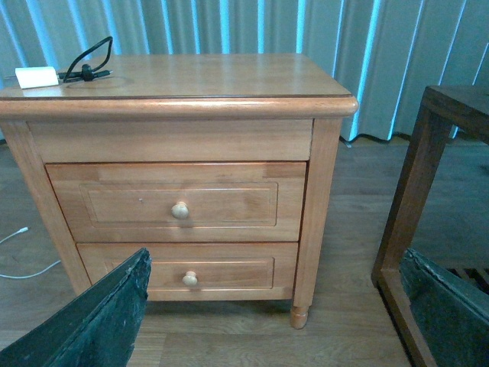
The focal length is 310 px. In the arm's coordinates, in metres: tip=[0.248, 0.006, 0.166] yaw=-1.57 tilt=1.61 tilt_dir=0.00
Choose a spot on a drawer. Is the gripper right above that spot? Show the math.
Drawer: pixel (177, 203)
Going straight down, the gripper lands: below the image
Gap right in the image ≈ -0.116 m
Gap up in the image ≈ 0.322 m
Image right, in the arm's axes = (cos(yaw), sin(yaw)) = (cos(-1.57), sin(-1.57)) = (0.001, -1.000)
Image up, in the arm's axes = (-sin(yaw), cos(yaw)) = (1.000, 0.001)
Move = gap right * image right + gap up * image up = -0.116 * (0.001, -1.000) + 0.322 * (1.000, 0.001) = (0.322, 0.116) m
Goal = tip + move = (0.248, 0.006) + (0.322, 0.116) = (0.570, 0.122) m
Length of the move = sqrt(0.322^2 + 0.116^2) = 0.342 m
Lined up (within 0.02 m)? 0.342 >= 0.02, so no
